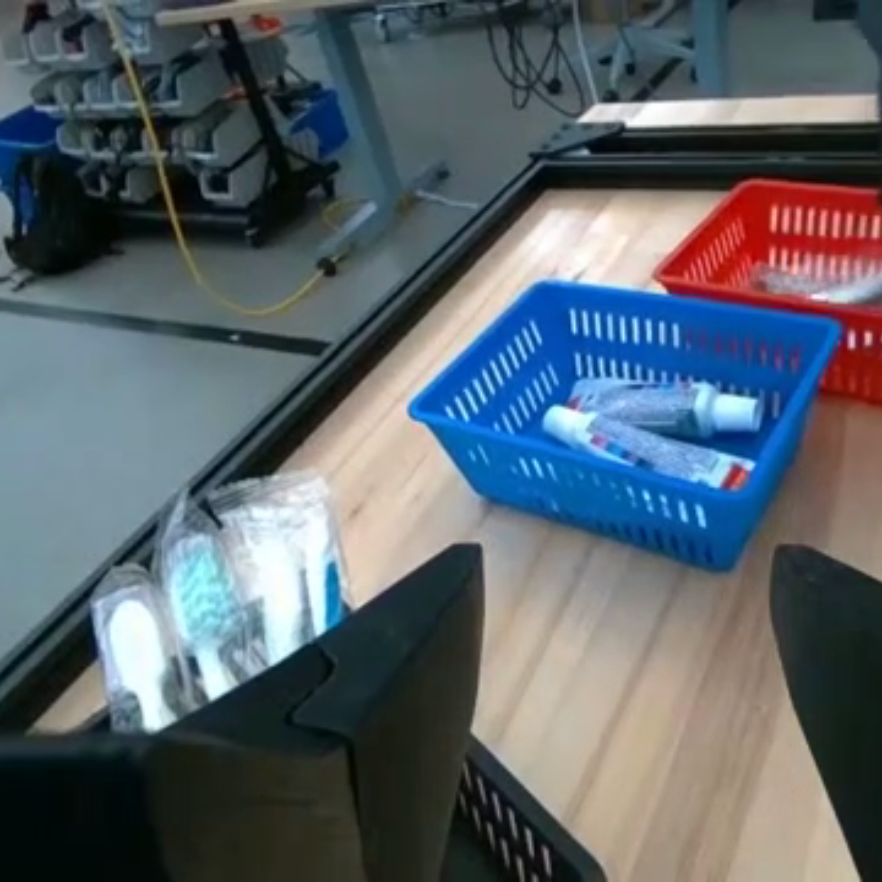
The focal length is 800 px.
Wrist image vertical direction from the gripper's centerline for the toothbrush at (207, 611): Down.
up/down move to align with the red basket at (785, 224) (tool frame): Up by 0.9 inches.
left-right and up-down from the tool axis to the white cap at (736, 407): Right by 2.6 inches and down by 1.9 inches.
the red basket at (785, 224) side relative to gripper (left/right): Right.
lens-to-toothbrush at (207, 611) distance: 9.8 inches.
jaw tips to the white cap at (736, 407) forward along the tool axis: 9.6 inches.
